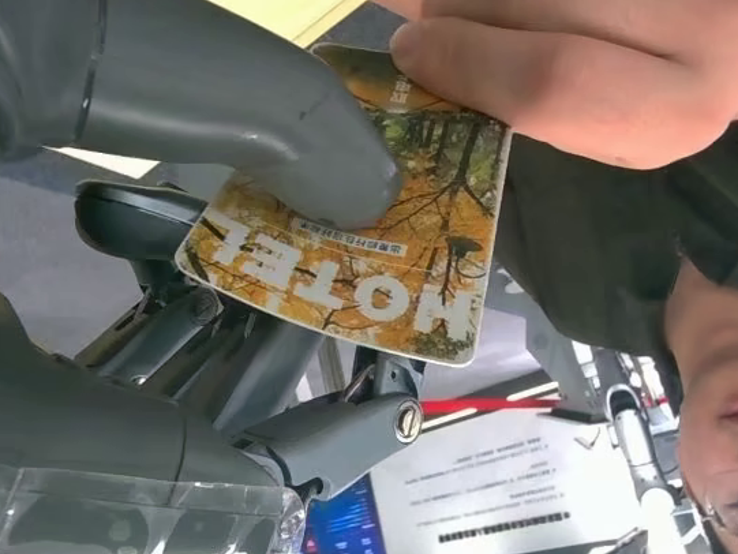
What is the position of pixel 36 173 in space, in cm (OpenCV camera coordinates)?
(-103.8, -32.1, 183.9)

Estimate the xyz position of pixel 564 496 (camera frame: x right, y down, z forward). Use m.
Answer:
(2.119, 2.379, 6.273)

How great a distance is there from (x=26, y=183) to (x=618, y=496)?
19.812 ft

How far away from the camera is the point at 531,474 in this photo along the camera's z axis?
6.55 metres

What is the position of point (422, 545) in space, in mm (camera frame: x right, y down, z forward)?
(658, 3304, 7123)

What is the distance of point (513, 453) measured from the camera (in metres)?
6.74

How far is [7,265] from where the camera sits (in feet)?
7.34

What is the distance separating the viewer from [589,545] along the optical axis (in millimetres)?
5984

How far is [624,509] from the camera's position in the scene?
5871mm

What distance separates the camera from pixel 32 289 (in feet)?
8.01

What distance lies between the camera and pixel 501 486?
264.69 inches

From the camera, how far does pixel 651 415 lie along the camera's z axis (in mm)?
1699

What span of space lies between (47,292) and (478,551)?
5.87 meters

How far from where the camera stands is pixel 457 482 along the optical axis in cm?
705.5
